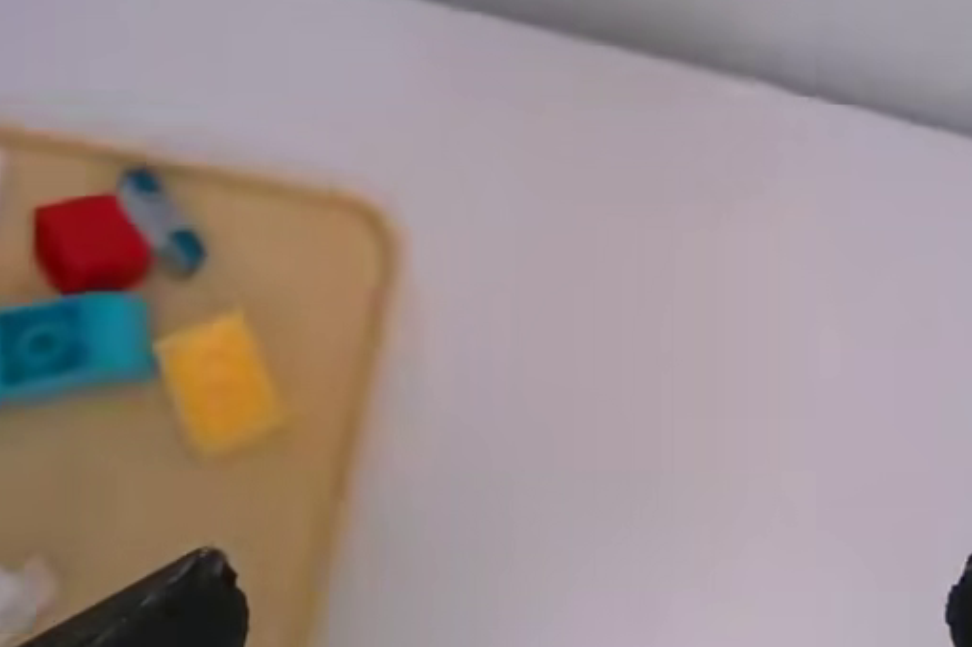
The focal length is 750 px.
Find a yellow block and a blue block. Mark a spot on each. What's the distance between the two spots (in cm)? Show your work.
Yellow block: at (221, 381), depth ≈ 27.8 cm
Blue block: at (58, 347), depth ≈ 27.2 cm
Difference across the image ≈ 6.0 cm
Depth difference = 27.8 - 27.2 = 0.6 cm
Total distance = √(difference across the image² + depth difference²) = √(6.0² + 0.6²) = 6.0 cm
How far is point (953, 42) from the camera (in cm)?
39.4
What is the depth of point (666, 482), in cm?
32.4
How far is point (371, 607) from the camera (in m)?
0.284
